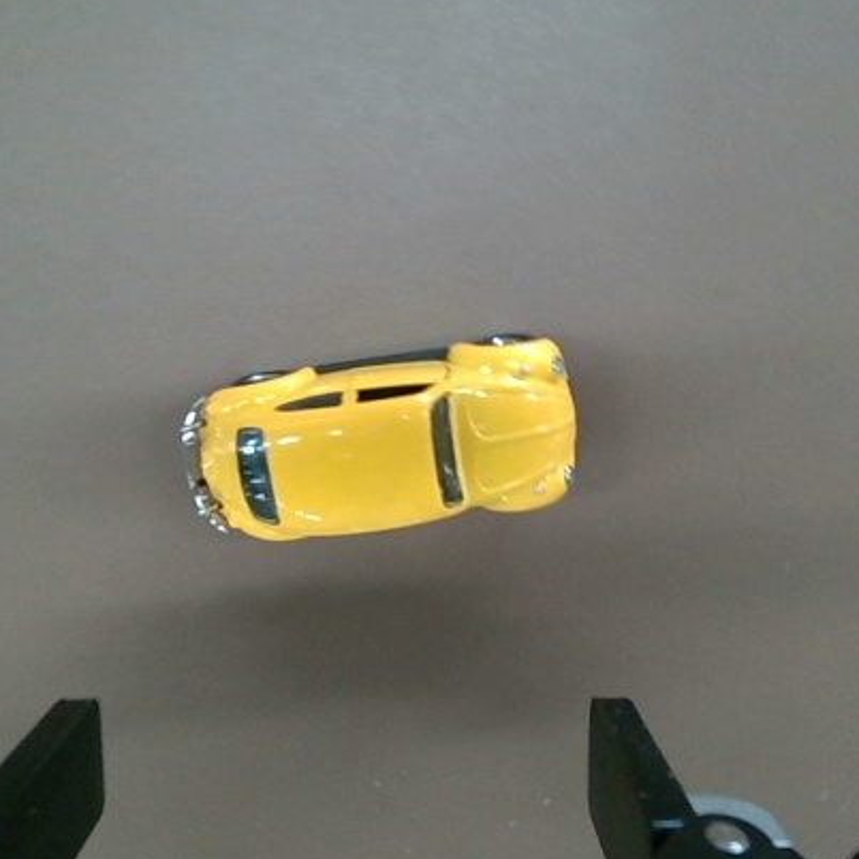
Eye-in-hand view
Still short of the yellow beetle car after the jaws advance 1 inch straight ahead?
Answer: yes
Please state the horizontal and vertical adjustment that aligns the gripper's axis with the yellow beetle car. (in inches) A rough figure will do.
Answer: 0 right, 2 up
